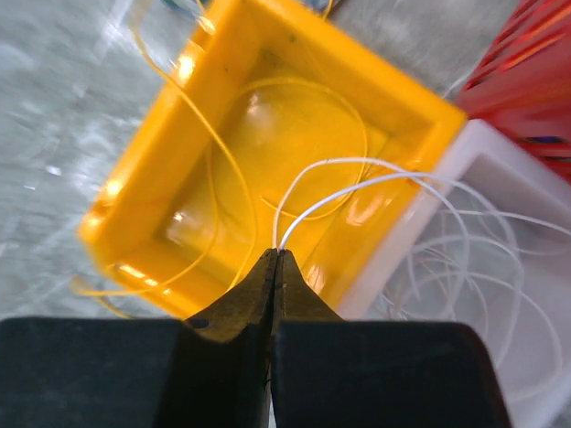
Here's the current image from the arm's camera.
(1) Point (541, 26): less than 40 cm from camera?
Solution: Yes.
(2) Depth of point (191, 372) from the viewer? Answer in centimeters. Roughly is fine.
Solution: Roughly 4 cm.
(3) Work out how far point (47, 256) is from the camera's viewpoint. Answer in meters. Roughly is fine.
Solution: That's 0.25 m.
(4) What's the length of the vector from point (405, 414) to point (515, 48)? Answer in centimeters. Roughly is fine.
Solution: Roughly 18 cm in a straight line.
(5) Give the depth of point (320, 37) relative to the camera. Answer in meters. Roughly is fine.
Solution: It's 0.15 m away.
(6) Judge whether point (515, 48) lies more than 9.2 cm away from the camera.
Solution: Yes.
